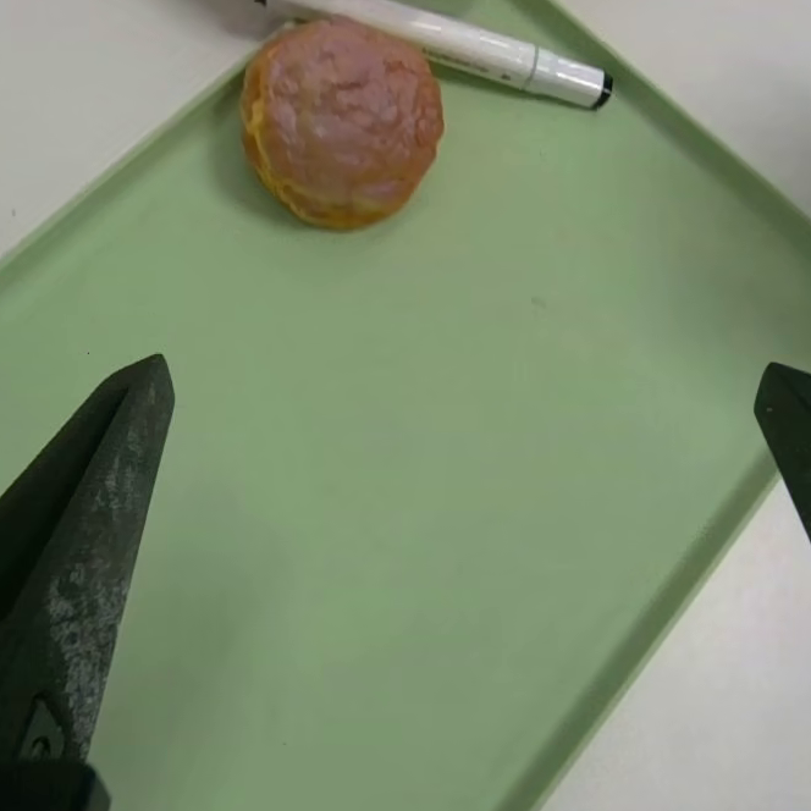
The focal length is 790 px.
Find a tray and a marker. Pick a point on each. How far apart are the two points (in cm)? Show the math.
Tray: at (464, 480), depth ≈ 29.6 cm
Marker: at (475, 50), depth ≈ 31.9 cm
Difference in the image plane ≈ 17.2 cm
Depth difference = 31.9 − 29.6 = 2.3 cm
Straight-line distance = √(difference in the image plane² + depth difference²) = √(17.2² + 2.3²) = 17.4 cm
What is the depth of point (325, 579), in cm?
28.1
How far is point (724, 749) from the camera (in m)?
0.287
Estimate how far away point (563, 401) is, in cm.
30.9
